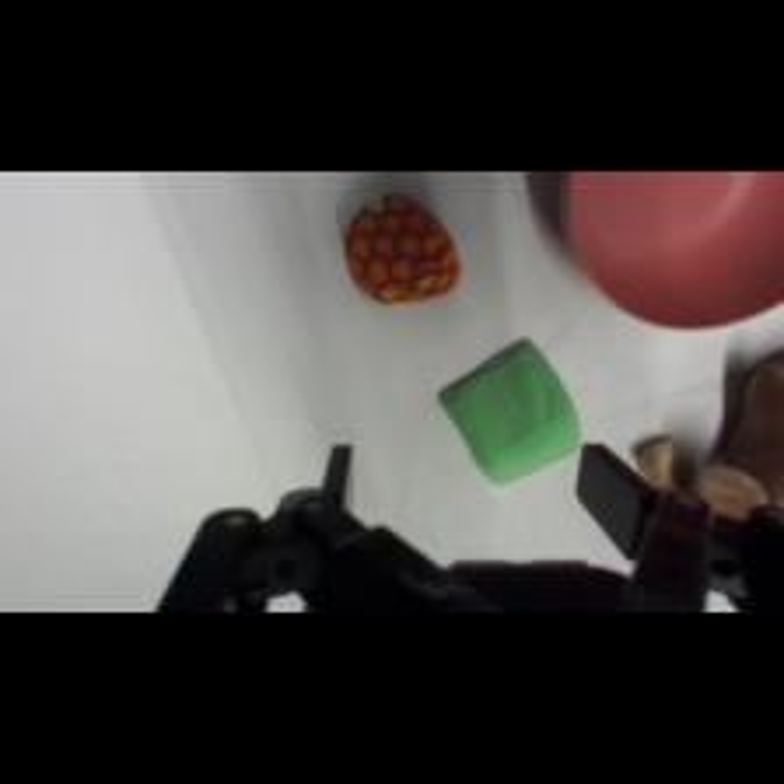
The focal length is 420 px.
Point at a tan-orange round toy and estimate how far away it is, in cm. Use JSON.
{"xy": [397, 250], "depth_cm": 24.4}
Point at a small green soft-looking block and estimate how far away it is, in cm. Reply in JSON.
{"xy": [516, 414], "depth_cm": 30.2}
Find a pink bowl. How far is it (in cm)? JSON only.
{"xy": [670, 250], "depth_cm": 28.5}
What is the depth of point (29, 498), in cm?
36.7
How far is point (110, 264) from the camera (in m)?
0.289
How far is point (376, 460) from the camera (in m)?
0.359
